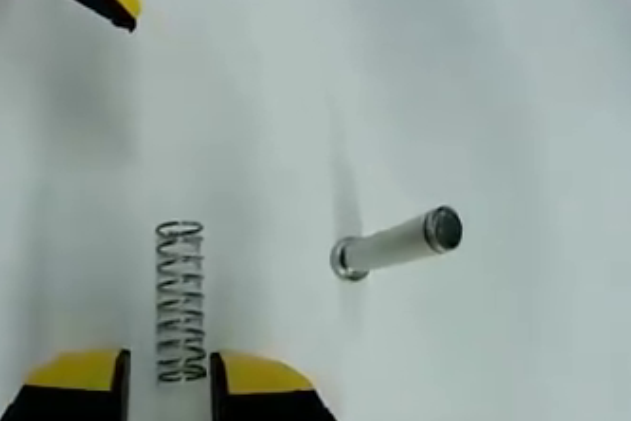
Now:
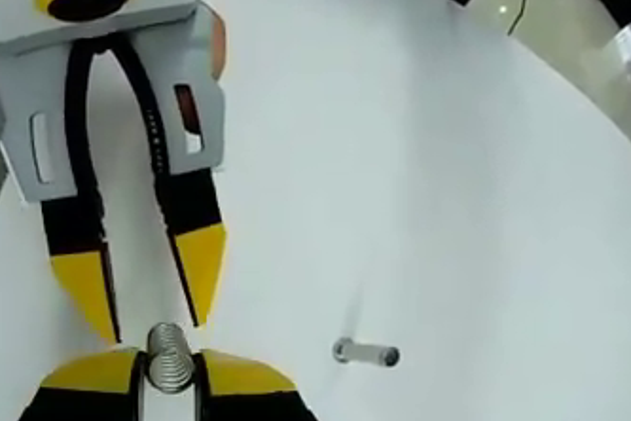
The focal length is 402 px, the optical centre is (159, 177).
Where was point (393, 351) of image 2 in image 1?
[449, 217]
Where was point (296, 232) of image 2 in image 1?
[210, 93]
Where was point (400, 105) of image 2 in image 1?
out of view
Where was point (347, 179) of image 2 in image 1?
[268, 10]
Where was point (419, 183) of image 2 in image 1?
[375, 0]
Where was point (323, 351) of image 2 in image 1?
[319, 270]
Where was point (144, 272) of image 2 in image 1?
out of view
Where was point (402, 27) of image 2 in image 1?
out of view
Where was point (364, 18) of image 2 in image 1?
out of view
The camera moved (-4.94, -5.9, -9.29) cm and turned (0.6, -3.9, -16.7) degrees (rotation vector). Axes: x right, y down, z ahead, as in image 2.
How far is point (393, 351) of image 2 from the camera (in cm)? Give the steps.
Match in image 1: (449, 217)
Lens distortion: too large to triangulate
Depth ~ 17.1 cm
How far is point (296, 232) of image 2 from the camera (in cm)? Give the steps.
Match in image 1: (210, 93)
Lens distortion: too large to triangulate
Depth ~ 25.1 cm
